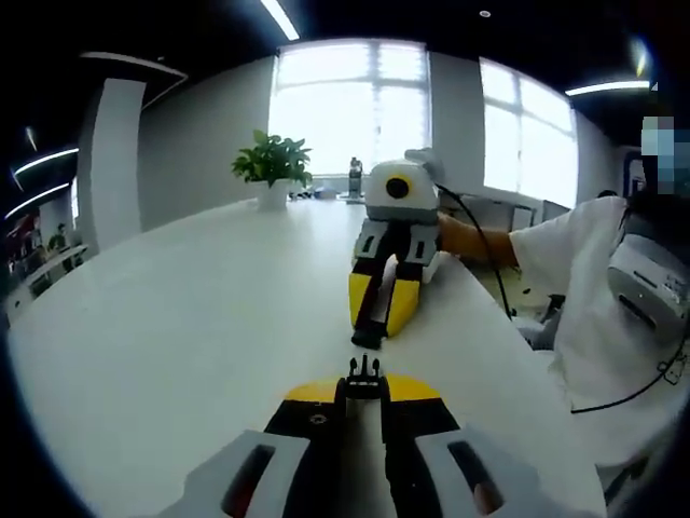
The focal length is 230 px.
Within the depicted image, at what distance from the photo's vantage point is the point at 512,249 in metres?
0.324

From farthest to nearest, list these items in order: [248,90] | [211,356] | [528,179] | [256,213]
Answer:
[528,179]
[248,90]
[256,213]
[211,356]

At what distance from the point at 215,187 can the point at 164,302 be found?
2742 millimetres

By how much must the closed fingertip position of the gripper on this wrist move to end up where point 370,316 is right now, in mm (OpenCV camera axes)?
(17, -9, 82)

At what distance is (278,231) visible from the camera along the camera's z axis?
512 millimetres

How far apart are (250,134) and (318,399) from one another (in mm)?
2788

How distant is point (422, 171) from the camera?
0.214 meters

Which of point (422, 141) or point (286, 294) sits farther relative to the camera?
point (422, 141)

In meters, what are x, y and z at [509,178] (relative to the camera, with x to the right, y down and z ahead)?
(1.891, -1.131, 2.159)

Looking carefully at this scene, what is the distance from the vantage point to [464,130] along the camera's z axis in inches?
77.27

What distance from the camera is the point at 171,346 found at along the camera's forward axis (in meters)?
0.145

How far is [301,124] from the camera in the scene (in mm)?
2087

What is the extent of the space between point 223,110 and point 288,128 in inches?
36.95

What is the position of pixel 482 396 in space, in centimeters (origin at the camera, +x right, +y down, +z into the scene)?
(8.1, 7.9, 11.2)

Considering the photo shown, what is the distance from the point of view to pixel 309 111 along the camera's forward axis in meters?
2.026

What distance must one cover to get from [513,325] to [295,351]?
201mm

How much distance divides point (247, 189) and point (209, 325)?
2577 mm

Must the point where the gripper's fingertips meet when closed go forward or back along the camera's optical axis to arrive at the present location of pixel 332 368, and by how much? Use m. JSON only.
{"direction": "forward", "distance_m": 0.022}

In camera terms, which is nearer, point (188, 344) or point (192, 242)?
point (188, 344)

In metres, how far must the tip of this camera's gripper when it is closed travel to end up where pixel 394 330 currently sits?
0.063

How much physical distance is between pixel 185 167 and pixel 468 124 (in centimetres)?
349.0

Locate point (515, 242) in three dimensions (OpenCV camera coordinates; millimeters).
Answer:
(276, -49, 319)

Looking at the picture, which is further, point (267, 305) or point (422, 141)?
point (422, 141)

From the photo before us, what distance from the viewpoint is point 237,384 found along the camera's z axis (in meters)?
0.125

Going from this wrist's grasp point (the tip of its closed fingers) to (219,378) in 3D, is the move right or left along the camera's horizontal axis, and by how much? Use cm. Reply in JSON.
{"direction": "left", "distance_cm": 9.3}

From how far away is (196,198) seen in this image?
230.9 cm

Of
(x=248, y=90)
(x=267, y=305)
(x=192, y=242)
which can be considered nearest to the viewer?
(x=267, y=305)
